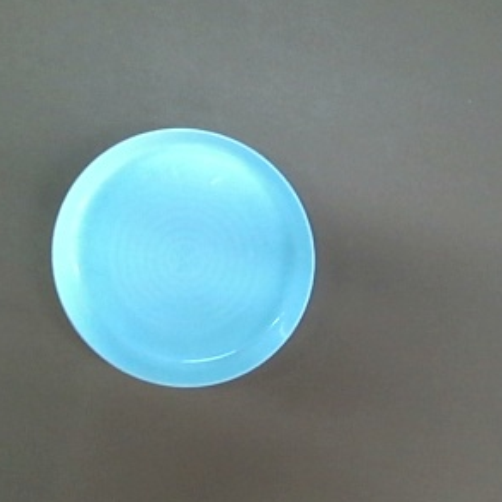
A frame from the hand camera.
Prompt: For my lab report, what is the width of the plate?
Response: approximately 18.5 cm

Prompt: Estimate the distance between the camera and the plate.
Response: approximately 47.9 cm

